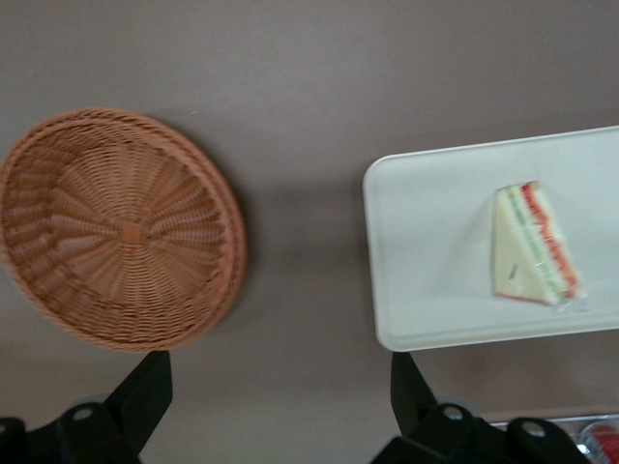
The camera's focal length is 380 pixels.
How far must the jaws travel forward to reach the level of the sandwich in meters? ~0.240 meters
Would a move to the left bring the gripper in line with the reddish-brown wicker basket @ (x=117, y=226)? Yes
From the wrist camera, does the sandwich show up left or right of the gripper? Right
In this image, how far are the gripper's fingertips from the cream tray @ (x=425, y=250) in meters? ~0.352 meters
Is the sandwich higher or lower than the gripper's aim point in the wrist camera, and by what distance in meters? 0.002 meters up
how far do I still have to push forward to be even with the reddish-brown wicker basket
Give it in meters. ~0.315 meters
